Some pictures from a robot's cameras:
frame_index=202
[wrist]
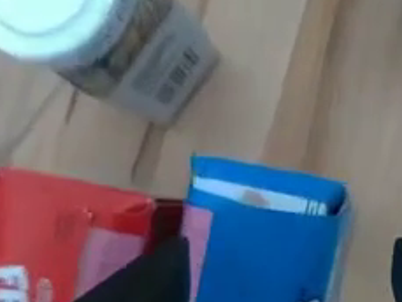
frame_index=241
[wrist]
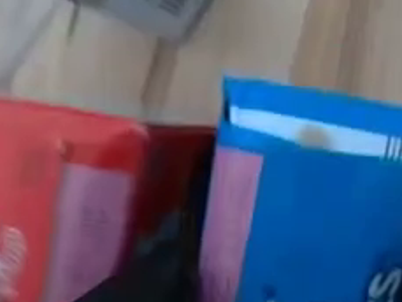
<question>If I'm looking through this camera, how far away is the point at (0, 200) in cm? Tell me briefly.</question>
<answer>Around 10.6 cm.</answer>
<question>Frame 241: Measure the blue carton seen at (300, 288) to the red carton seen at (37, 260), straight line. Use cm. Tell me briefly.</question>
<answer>About 4.9 cm, straight-line.</answer>
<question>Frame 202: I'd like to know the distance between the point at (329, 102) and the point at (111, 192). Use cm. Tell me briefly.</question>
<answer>Around 13.5 cm, point to point.</answer>
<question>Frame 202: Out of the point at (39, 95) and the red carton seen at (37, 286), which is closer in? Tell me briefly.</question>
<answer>Going with the red carton seen at (37, 286).</answer>
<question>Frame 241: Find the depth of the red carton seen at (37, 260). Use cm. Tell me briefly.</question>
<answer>10.4 cm.</answer>
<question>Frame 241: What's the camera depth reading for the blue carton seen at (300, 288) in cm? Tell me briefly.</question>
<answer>Depth: 8.2 cm.</answer>
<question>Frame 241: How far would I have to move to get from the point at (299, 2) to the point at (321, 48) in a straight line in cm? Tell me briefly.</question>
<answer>1.9 cm</answer>
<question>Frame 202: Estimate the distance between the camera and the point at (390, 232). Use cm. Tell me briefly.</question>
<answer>Close to 22.9 cm.</answer>
